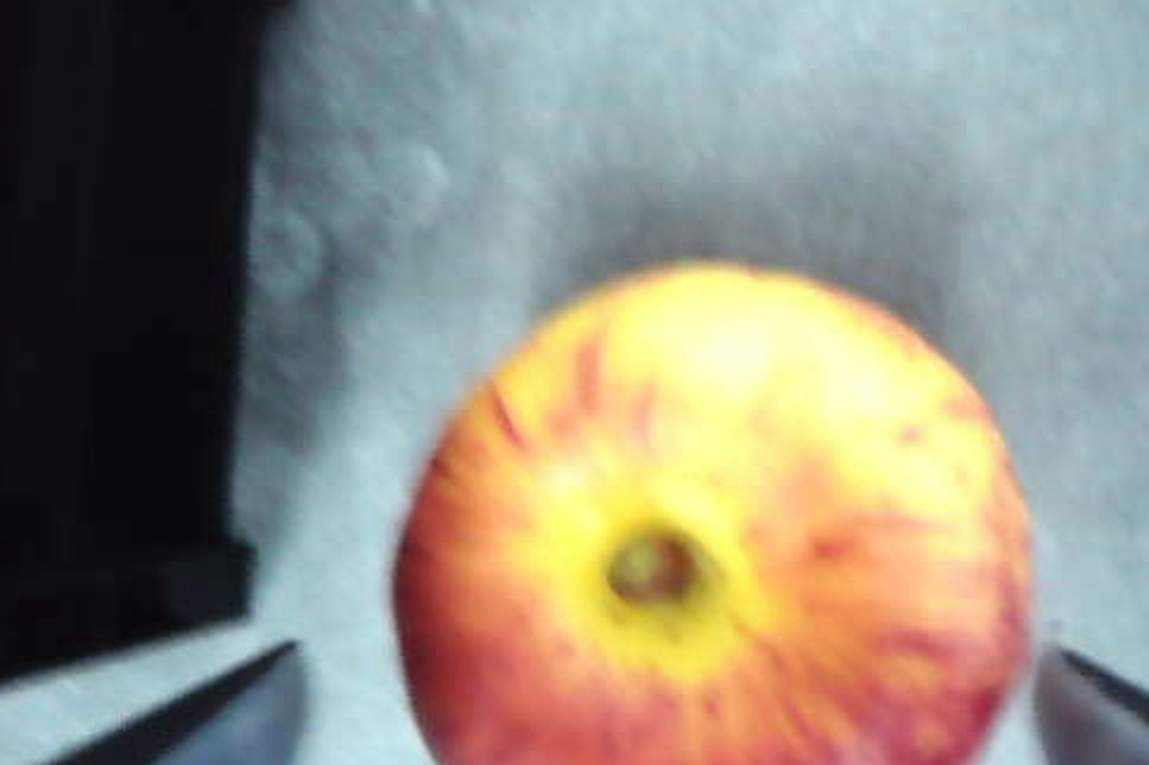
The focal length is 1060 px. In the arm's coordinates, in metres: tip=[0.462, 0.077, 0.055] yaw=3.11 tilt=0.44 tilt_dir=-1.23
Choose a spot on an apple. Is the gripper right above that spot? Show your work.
Apple: at (711, 579)
Where the gripper would land: (681, 669)
Error right in the image ~ 0.008 m
Error up in the image ~ 0.013 m
Image right, in the arm's axes = (cos(yaw), sin(yaw)) = (cos(3.11), sin(3.11)) = (-1.000, 0.032)
Image up, in the arm's axes = (-sin(yaw), cos(yaw)) = (-0.032, -1.000)
Move = error right * image right + error up * image up = 0.008 * (-1.000, 0.032) + 0.013 * (-0.032, -1.000) = (-0.008, -0.013) m
Target = tip + move = (0.462, 0.077) + (-0.008, -0.013) = (0.454, 0.064) m
Length of the move = sqrt((-0.008)**2 + (-0.013)**2) = 0.015 m
Lined up (within 0.02 m)? 0.015 < 0.02, so yes
